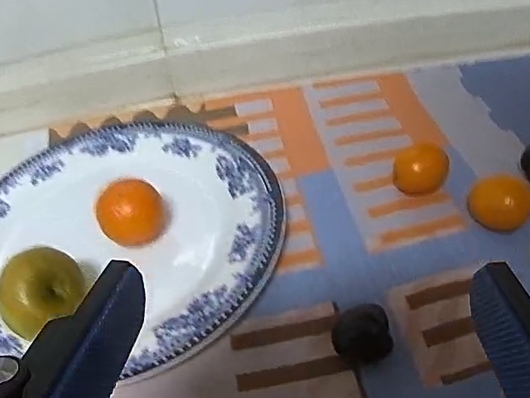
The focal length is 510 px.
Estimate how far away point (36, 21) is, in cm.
37.4
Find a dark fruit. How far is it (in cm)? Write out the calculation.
Position in the image: (361, 336)
Endpoints: (332, 342), (389, 329)
Size in the image = sqrt((389 - 332)**2 + (342 - 329)**2) = 58 px
True size ~ 2.5 cm
Distance = focal length * true size / size in the image = 510 * 2.5 / 58 = 22.0 cm
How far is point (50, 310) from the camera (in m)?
0.204
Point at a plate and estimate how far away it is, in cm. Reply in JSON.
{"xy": [214, 257], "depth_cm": 26.5}
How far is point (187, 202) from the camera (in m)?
0.308
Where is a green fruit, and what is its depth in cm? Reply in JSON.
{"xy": [39, 287], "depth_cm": 20.6}
